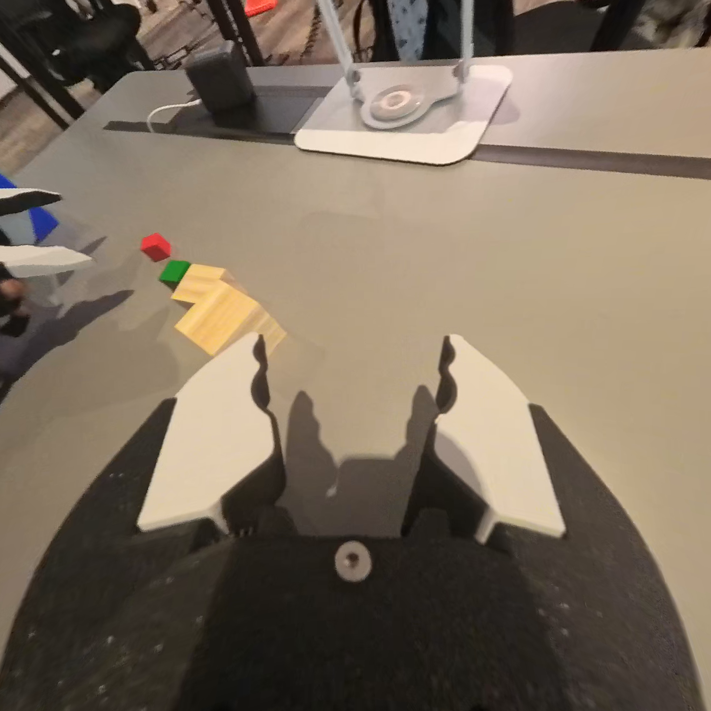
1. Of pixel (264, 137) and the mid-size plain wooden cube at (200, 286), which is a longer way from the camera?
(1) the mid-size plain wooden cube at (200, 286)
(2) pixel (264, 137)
2
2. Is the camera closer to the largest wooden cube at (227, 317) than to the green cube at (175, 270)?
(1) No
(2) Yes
2
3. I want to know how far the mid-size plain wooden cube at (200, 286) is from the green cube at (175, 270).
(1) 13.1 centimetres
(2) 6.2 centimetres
2
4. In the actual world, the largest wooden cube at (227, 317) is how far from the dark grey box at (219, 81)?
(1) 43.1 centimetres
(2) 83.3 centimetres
1
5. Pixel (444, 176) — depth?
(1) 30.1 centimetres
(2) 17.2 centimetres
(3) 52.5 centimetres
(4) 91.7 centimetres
1
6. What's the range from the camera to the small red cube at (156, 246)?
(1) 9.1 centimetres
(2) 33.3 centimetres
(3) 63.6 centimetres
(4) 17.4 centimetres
2
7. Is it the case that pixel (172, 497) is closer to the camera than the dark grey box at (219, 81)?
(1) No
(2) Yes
2
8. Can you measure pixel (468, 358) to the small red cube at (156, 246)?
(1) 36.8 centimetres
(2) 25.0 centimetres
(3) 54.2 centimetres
1
